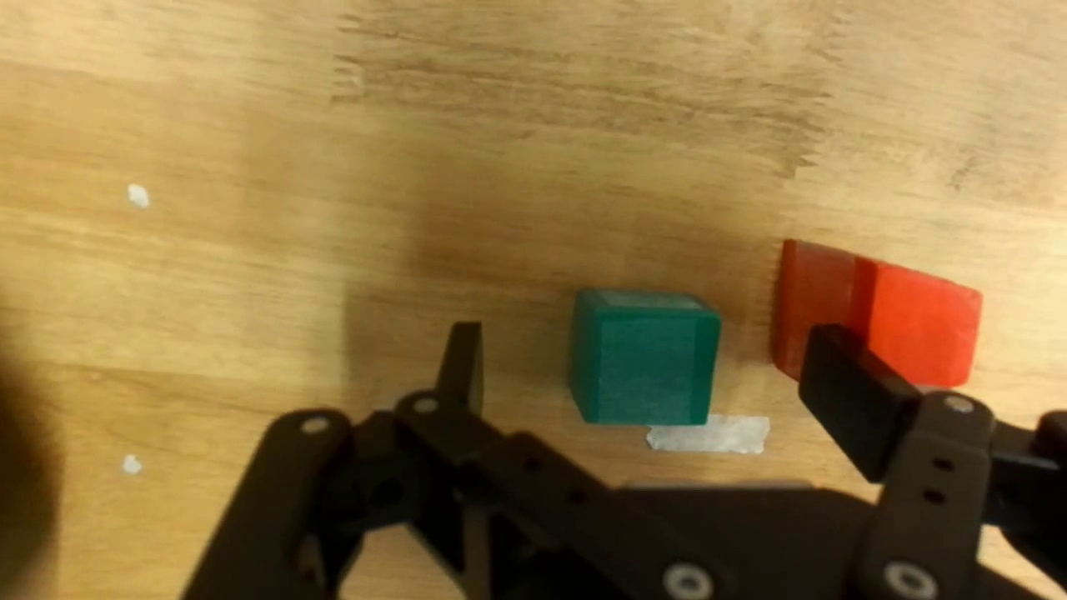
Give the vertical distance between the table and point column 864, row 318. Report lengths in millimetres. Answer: approximately 38 mm
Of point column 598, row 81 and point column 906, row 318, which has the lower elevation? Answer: point column 598, row 81
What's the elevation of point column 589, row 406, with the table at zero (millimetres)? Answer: approximately 23 mm
